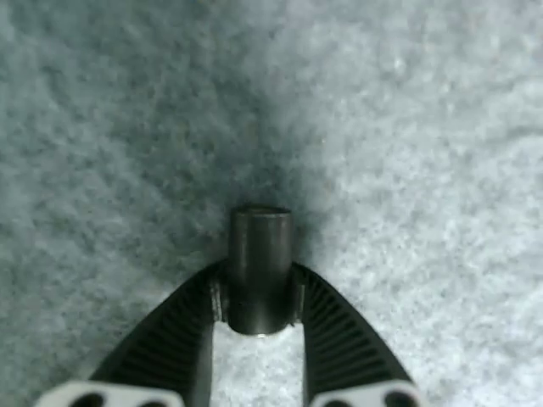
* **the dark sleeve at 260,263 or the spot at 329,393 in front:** spot at 329,393
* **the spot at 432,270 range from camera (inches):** 6
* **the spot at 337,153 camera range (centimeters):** 14
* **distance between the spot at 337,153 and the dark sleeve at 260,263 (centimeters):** 5
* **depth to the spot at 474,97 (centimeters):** 14
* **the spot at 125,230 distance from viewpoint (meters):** 0.15
